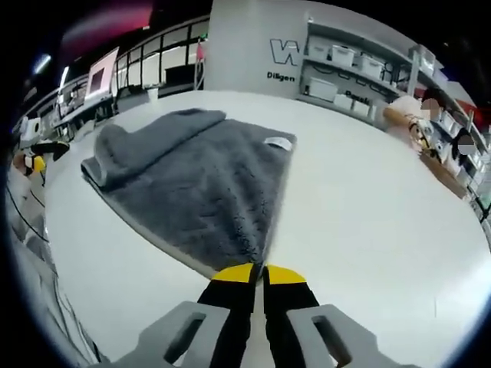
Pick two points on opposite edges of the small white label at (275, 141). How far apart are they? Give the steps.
Real span: about 5.0 cm
Edge pixels: (266, 138), (291, 146)
Span in the image = sqrt((291 - 266)^2 + (146 - 138)^2) = 26 px
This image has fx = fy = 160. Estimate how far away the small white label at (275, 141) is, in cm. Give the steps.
Distance = focal length * real span / span in the image = 160 * 5.0 / 26 = 30.8 cm
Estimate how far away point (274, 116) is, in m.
0.46
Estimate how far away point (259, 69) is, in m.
2.45
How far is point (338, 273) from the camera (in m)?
0.12
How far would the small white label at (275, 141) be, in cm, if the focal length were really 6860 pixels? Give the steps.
Distance = focal length * real span / span in the image = 6860 * 5.0 / 26 = 1319.2 cm
